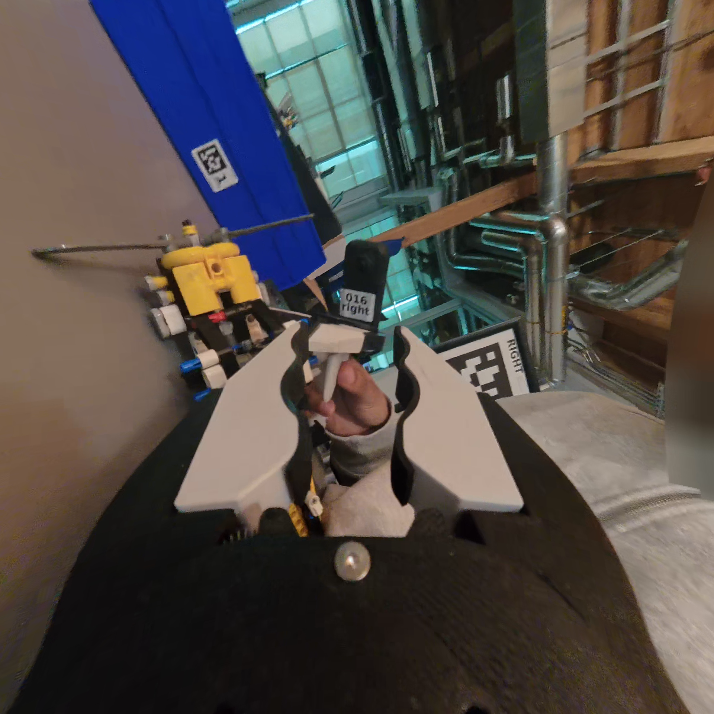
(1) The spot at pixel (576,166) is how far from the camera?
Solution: Around 257 centimetres.
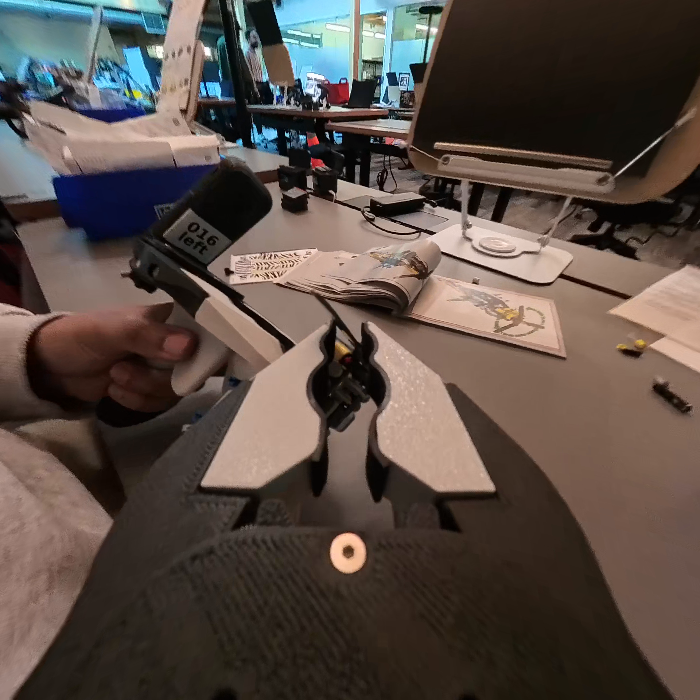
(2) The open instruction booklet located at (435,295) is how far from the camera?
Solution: Around 41 centimetres.
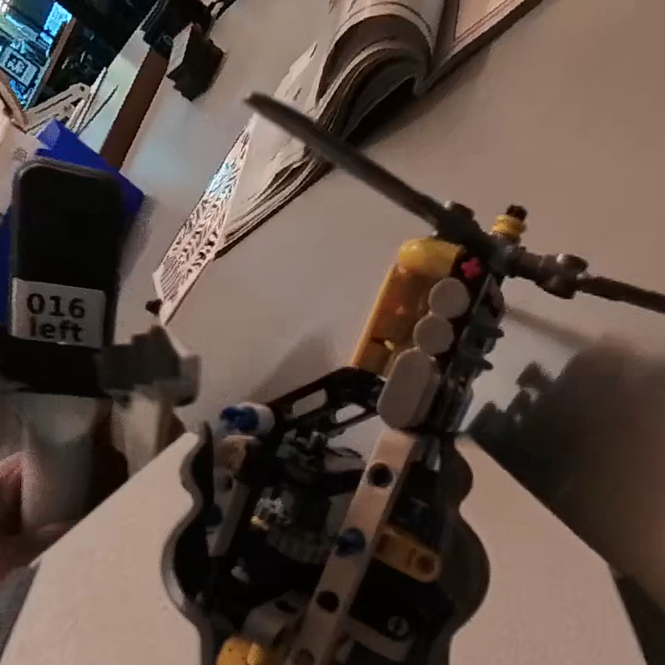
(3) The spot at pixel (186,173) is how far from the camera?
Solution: Around 61 centimetres.
